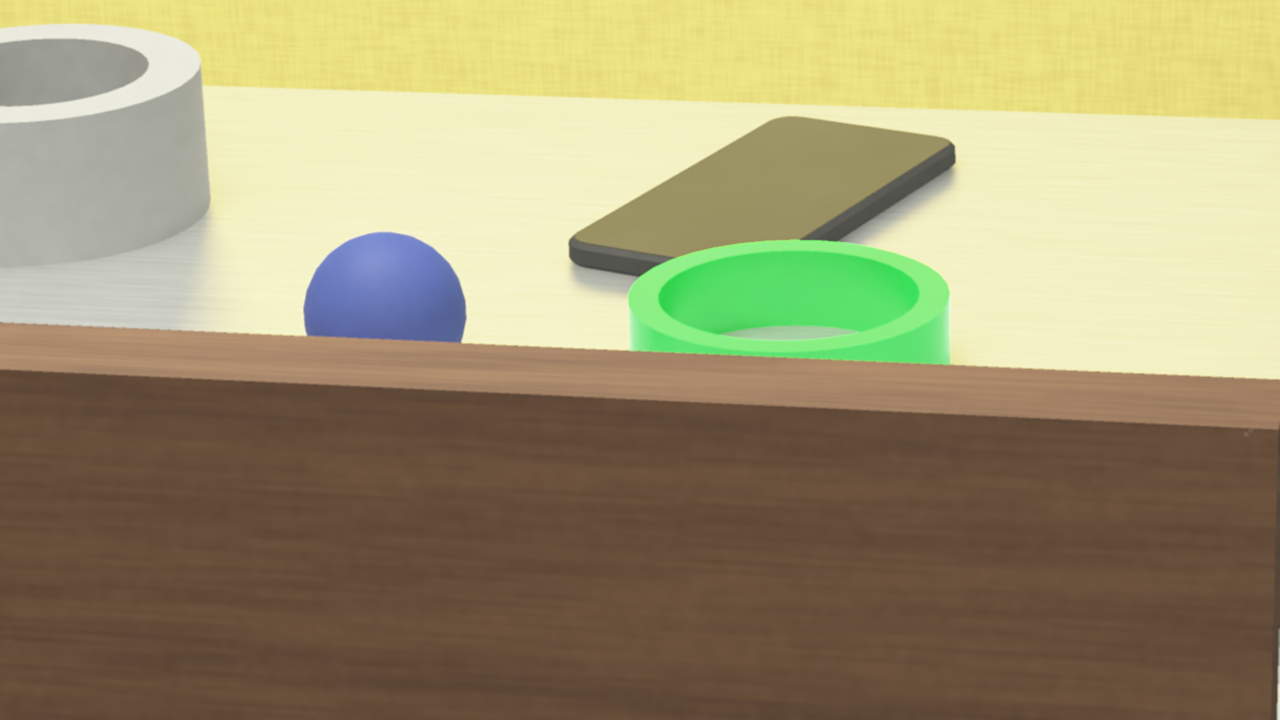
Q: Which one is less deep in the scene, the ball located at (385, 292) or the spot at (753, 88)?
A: The ball located at (385, 292)
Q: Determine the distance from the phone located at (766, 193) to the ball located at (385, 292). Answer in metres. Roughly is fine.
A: Roughly 0.2 m
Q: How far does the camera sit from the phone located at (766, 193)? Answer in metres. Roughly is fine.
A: Roughly 1.3 m
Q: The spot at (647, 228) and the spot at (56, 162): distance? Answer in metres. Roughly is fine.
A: Roughly 0.2 m
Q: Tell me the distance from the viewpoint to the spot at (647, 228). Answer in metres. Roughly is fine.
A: Roughly 1.3 m
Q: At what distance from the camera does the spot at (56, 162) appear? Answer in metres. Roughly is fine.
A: Roughly 1.3 m
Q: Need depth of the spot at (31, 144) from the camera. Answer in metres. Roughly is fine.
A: Roughly 1.3 m
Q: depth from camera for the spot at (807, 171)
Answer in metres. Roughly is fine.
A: Roughly 1.3 m
